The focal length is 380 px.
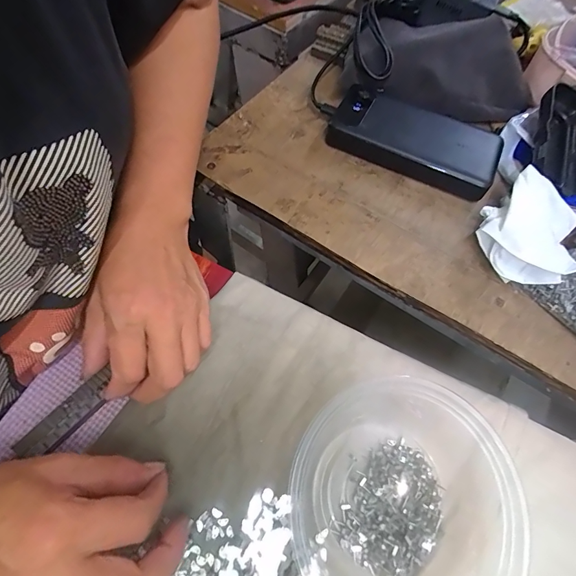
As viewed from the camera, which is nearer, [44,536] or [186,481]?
[44,536]

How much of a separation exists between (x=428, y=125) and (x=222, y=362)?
279 mm

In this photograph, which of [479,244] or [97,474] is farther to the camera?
[479,244]

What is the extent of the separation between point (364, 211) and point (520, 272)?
0.435ft

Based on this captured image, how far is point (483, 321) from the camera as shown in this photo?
29.1cm

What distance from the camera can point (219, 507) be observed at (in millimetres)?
250

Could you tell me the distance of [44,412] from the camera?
27.4 centimetres

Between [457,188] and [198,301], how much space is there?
0.806 feet

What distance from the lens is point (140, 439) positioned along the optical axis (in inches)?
10.38

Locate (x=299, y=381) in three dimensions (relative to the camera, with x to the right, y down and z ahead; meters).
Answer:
(0.009, 0.069, 0.288)

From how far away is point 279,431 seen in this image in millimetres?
272

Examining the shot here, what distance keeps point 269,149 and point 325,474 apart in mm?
277

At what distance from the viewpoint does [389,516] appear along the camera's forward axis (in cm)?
25.4

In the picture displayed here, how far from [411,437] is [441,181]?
0.714 ft

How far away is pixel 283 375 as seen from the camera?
0.948ft

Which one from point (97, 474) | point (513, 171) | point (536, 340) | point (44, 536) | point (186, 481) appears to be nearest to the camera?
point (44, 536)

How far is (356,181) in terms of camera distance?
34.4 centimetres

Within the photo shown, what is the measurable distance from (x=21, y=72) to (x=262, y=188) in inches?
7.82

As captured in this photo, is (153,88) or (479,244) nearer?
(153,88)

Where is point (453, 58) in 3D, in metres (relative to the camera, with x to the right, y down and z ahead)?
(0.159, -0.220, 0.349)

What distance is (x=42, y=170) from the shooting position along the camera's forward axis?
183 millimetres

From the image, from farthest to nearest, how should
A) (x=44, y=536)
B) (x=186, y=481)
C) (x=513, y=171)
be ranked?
(x=513, y=171) → (x=186, y=481) → (x=44, y=536)

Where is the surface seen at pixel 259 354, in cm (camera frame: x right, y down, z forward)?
(-2.1, 5.1, 29.5)
